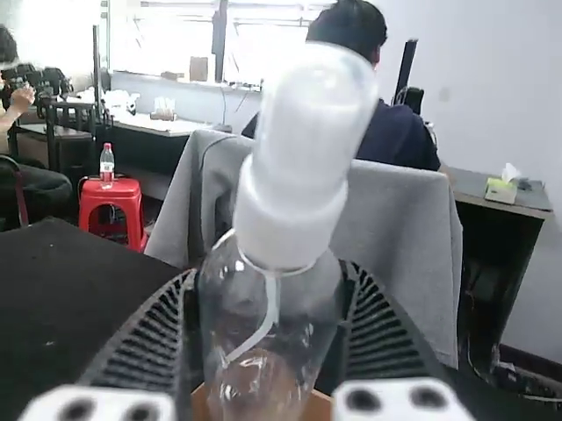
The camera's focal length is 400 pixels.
direct distance the spot at (450, 193)–the bottle @ (268, 303)	16.6 inches.
the bottle @ (268, 303) depth (from camera)	4.0 inches.
viewer distance to the spot at (327, 140)	2.8 inches.
dist the spot at (327, 140) to the spot at (546, 77)	46.6 inches.
